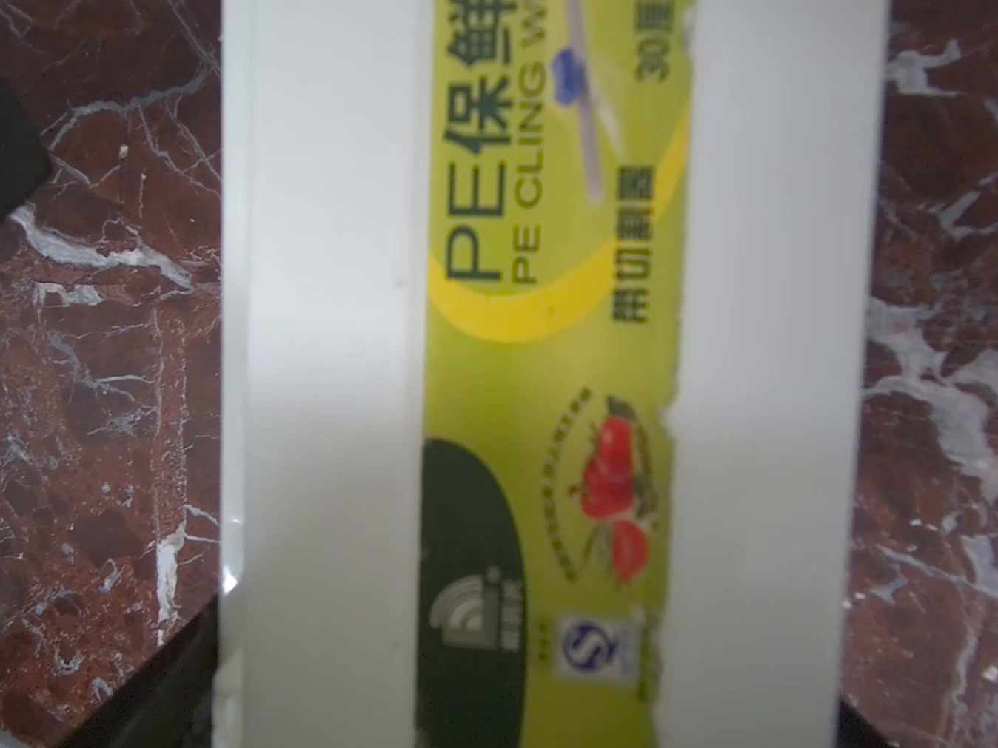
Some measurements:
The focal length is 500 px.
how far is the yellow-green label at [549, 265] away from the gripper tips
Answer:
roughly 6.7 centimetres
